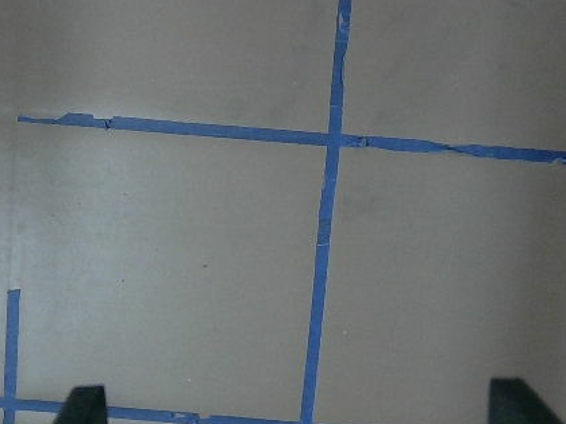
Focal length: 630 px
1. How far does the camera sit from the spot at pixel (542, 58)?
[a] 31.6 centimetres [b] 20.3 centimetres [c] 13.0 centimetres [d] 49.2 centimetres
[d] 49.2 centimetres
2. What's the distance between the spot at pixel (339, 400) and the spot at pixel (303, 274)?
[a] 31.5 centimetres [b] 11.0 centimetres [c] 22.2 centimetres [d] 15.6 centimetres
[b] 11.0 centimetres
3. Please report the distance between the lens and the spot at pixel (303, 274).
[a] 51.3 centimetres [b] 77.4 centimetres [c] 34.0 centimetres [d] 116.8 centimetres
[a] 51.3 centimetres
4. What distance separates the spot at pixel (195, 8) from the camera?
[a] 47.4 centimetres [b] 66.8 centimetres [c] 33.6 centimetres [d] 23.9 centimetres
[a] 47.4 centimetres
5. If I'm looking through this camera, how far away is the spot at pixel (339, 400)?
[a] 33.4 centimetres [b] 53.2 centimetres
[b] 53.2 centimetres
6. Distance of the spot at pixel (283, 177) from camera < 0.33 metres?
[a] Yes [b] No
[b] No
